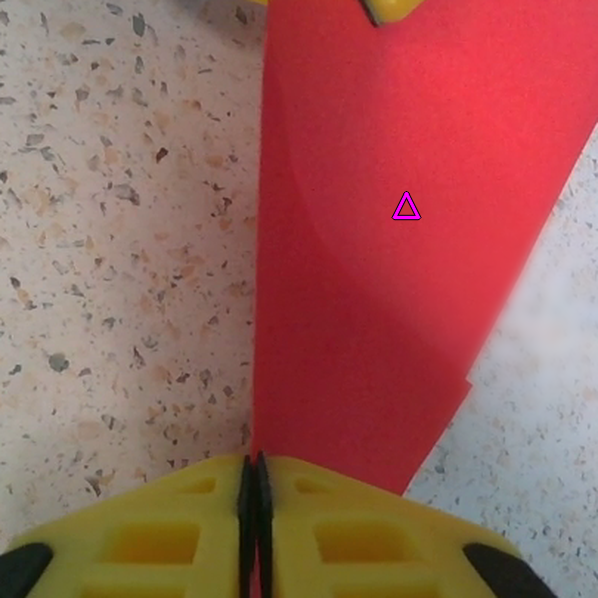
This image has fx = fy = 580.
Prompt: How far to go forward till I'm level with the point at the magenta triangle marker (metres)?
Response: 0.058 m.

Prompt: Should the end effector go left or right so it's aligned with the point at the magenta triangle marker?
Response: Right.

